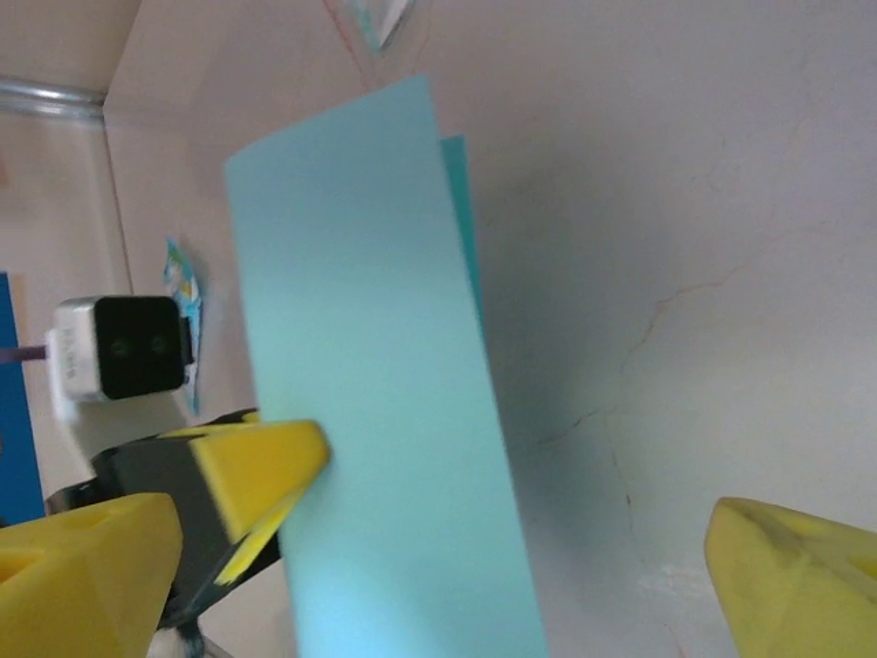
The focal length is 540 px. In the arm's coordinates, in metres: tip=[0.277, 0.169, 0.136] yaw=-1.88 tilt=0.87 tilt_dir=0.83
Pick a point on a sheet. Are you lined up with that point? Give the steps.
Sheet: pixel (378, 410)
Where the gripper would land, going straight down: (718, 397)
Gap right in the picture: about -0.070 m
Gap up in the picture: about -0.002 m
Picture right, in the arm's axes = (cos(yaw), sin(yaw)) = (cos(-1.88), sin(-1.88)) = (-0.304, -0.953)
Picture up, in the arm's axes = (-sin(yaw), cos(yaw)) = (0.953, -0.304)
Move = gap right * picture right + gap up * picture up = -0.070 * (-0.304, -0.953) + (-0.002) * (0.953, -0.304) = (0.019, 0.067) m
Target = tip + move = (0.277, 0.169) + (0.019, 0.067) = (0.296, 0.236) m
Distance to move = sqrt(0.019^2 + 0.067^2) = 0.070 m
Lined up (within 0.02 m)? 0.070 >= 0.02, so no
